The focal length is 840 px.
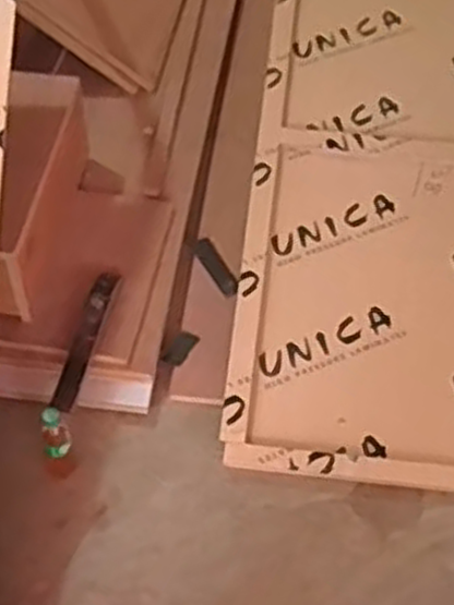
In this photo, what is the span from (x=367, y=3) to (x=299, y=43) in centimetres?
22.5

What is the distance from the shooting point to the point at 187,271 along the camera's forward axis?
1.953 metres

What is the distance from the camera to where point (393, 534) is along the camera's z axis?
153.5 cm

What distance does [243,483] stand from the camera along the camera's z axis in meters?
1.623

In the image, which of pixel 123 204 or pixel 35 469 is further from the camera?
pixel 123 204

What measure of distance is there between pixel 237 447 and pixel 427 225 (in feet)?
2.315

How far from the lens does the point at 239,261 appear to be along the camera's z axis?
1.878 meters

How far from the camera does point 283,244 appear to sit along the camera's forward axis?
1901 millimetres

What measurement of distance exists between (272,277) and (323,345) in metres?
0.194

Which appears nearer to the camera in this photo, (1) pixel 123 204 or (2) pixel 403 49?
(1) pixel 123 204

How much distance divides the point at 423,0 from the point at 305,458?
1.337 m

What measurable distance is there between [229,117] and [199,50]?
0.331 m

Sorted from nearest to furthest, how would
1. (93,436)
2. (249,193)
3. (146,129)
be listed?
(93,436) < (249,193) < (146,129)

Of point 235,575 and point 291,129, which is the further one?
point 291,129

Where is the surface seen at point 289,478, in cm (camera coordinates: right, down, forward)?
(12.3, 34.3, 161.4)

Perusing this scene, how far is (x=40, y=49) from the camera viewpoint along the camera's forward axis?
7.357 ft

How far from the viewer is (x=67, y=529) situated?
1560 mm

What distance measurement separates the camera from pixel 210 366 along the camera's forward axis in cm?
176.5

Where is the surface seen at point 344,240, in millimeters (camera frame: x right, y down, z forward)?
(263, -136, 1921)

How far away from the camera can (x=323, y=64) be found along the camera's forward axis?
2.198m

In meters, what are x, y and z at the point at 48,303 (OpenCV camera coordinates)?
(-0.377, 0.003, 1.775)

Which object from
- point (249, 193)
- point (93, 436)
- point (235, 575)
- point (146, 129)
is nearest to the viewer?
point (235, 575)

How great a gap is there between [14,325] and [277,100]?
851mm
